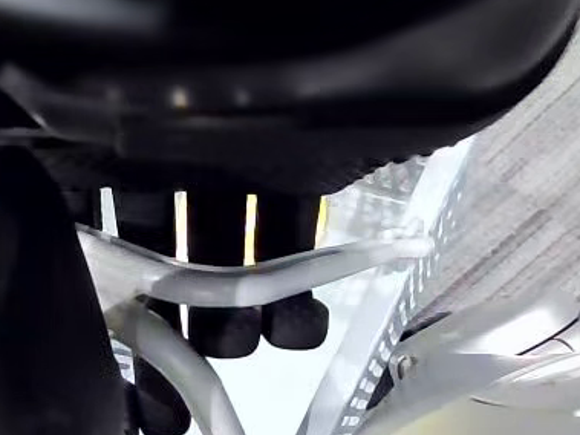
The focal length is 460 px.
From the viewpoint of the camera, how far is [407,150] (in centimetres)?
7.0

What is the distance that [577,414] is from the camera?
0.466 ft

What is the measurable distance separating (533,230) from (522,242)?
0.018 metres

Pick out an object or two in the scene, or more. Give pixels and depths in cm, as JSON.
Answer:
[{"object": "white handle", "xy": [314, 264], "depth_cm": 10.6}]

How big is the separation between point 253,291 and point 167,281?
18 mm

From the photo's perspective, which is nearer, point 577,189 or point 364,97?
point 364,97

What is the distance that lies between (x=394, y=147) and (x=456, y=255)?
22.99 inches

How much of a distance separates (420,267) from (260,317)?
100 mm

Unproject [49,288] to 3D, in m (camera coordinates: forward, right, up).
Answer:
(0.050, -0.028, -0.008)

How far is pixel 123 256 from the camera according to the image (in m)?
0.086

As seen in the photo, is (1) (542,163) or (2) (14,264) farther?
(1) (542,163)

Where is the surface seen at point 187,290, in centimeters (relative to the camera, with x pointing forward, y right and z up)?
(9.0, -2.0, -1.5)

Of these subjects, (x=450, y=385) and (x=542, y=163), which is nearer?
(x=450, y=385)

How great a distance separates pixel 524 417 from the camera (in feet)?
0.366

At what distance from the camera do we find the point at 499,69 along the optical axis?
0.063 m

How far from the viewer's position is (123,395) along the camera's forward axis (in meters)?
0.071

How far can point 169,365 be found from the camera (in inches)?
3.53

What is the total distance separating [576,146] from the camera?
0.603 meters
